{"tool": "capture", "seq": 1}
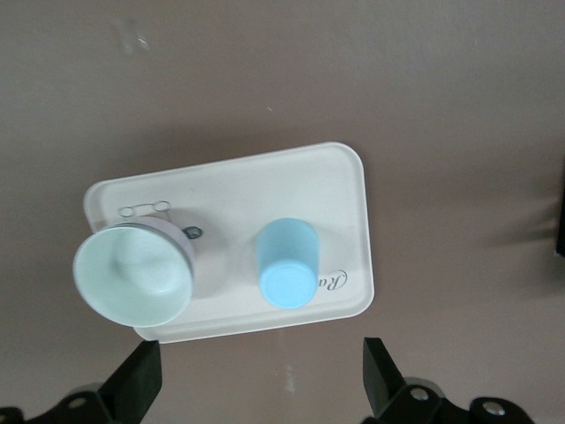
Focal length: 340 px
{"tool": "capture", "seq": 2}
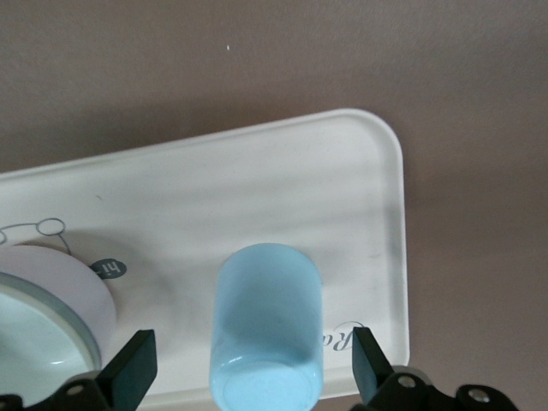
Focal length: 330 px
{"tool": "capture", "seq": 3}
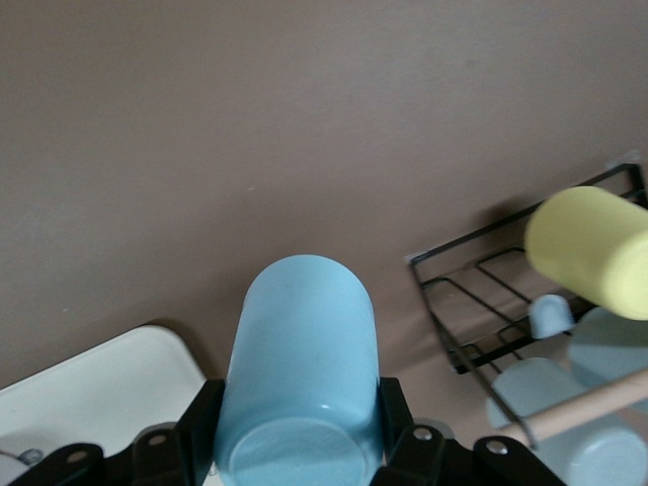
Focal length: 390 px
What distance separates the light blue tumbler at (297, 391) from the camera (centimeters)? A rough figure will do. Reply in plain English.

The camera is 12 cm from the light blue tumbler at (297, 391).

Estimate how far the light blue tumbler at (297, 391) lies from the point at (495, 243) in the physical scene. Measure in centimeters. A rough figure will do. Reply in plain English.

Close to 31 cm.

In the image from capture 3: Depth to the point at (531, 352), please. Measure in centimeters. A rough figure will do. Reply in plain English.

Its depth is about 40 cm.

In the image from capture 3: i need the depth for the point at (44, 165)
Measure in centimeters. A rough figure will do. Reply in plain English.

33 cm.

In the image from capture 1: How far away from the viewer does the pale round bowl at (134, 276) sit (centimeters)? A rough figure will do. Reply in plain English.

That's 40 cm.

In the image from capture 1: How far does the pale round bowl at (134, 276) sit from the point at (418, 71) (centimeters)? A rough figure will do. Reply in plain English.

About 38 cm apart.

